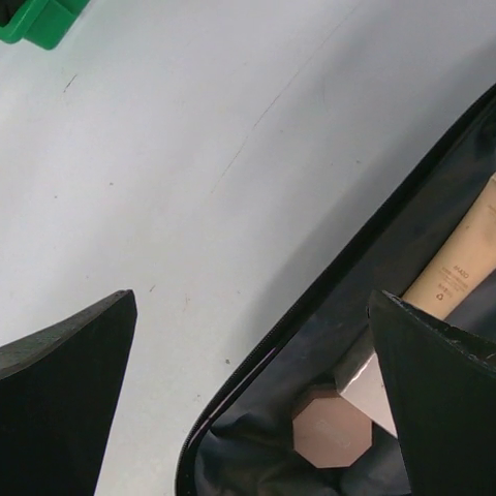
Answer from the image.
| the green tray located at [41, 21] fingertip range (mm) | 406 |
